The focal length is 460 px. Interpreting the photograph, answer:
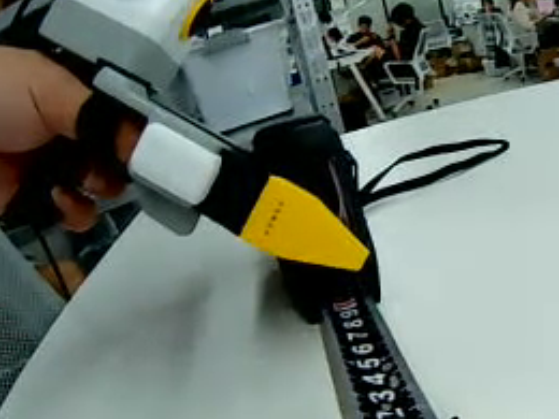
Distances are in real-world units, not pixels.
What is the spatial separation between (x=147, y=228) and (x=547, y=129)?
0.410 meters

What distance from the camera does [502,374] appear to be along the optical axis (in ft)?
0.428

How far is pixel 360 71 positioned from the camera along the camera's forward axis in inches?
157.70

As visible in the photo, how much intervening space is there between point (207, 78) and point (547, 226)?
107.9 cm

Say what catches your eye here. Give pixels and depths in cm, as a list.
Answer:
- blade (368,357): 14.5 cm

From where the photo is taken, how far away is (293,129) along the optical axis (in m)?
0.207

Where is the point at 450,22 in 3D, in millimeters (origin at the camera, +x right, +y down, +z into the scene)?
(2079, -2453, 5228)

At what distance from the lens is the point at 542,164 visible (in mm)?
283

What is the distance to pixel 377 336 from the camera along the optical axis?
0.156 m

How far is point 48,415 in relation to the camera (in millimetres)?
202

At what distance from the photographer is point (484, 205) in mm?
254

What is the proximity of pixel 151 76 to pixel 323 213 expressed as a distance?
0.358 feet

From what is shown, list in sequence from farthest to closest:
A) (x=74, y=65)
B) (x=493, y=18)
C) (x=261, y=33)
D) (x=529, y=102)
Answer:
1. (x=493, y=18)
2. (x=261, y=33)
3. (x=529, y=102)
4. (x=74, y=65)

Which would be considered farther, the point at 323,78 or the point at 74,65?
the point at 323,78

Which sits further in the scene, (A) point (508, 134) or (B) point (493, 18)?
(B) point (493, 18)

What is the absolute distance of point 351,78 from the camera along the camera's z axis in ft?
13.188

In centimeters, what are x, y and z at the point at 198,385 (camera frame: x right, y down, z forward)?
(-3.9, 7.5, 18.9)

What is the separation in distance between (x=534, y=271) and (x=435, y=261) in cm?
5.2
